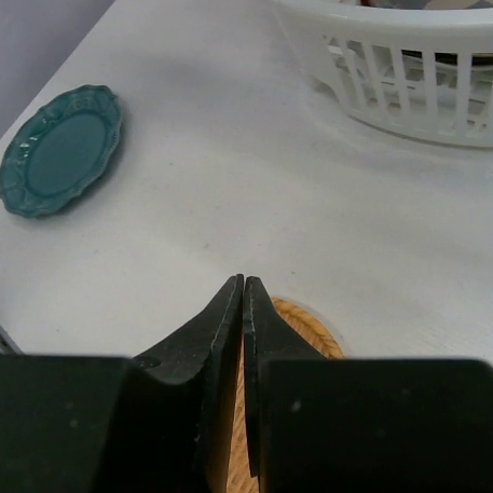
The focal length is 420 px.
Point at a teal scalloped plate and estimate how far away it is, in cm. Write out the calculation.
Pixel: (60, 150)
Endpoints: (4, 204), (116, 98)
Apparent size = √((116 − 4)² + (204 − 98)²) = 154 px
Actual size ≈ 20.0 cm
Distance from the camera = focal length × actual size ÷ apparent size = 420 × 20.0 ÷ 154 = 54.5 cm
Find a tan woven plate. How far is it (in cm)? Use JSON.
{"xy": [305, 323], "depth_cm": 33.3}
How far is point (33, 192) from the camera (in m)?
0.550
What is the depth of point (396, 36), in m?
0.251
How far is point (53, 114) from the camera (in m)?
0.599
